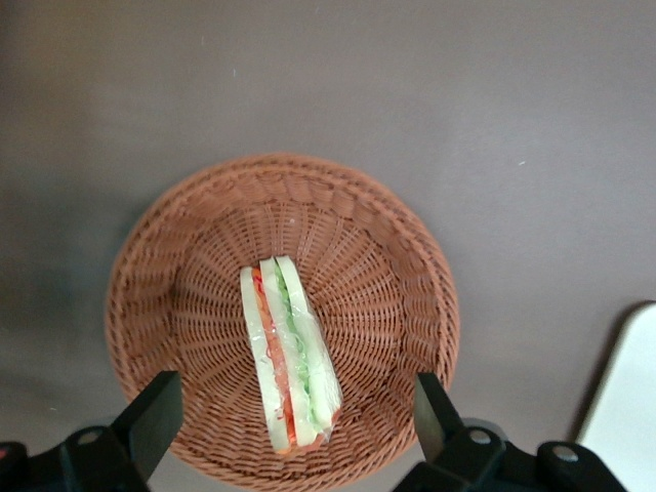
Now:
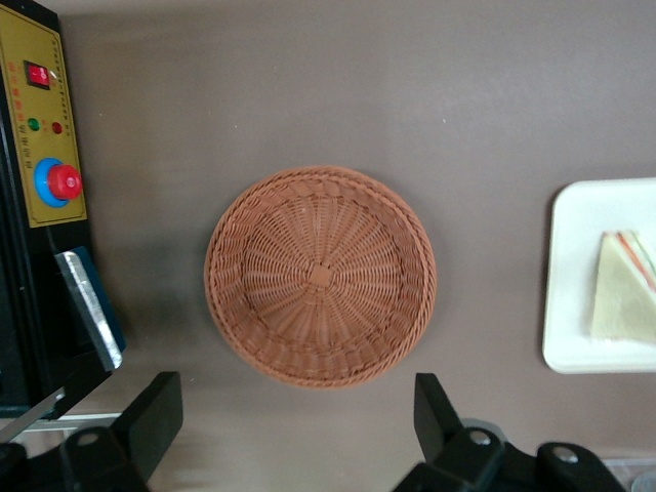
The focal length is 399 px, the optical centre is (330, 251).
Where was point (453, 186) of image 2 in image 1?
[505, 254]
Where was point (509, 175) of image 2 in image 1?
[582, 264]
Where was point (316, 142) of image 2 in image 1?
[339, 134]
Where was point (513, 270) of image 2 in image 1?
[545, 390]
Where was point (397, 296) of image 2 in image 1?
[382, 381]
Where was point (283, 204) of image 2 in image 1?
[265, 204]
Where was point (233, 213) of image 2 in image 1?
[186, 191]
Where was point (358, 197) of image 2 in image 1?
[375, 228]
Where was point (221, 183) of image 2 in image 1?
[187, 147]
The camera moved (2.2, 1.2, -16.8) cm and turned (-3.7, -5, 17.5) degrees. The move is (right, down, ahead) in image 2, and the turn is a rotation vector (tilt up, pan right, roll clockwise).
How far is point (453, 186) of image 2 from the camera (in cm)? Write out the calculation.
Match in image 1: (505, 254)
Lens distortion: small
Corrected for the turn = (505, 254) rotated by (3.7, 5, -17.5) degrees = (537, 167)
Shift in x = 537 - 453 = 84 px
Pixels from centre = 537 - 330 = 207 px
Depth = (focal length * move right - pixels from centre * move ahead) / shift = (399 * 2.2 - 207 * (-16.8)) / 84 = (877.8 - (-3477.6)) / 84 = 4355.4 / 84 = 51.8 cm
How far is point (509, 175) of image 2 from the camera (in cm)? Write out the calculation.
Match in image 1: (582, 264)
Lens distortion: small
Corrected for the turn = (582, 264) rotated by (3.7, 5, -17.5) degrees = (623, 151)
Shift in x = 623 - 509 = 114 px
Pixels from centre = 623 - 330 = 293 px
Depth = (focal length * move right - pixels from centre * move ahead) / shift = (399 * 2.2 - 293 * (-16.8)) / 114 = (877.8 - (-4922.4)) / 114 = 5800.2 / 114 = 50.9 cm
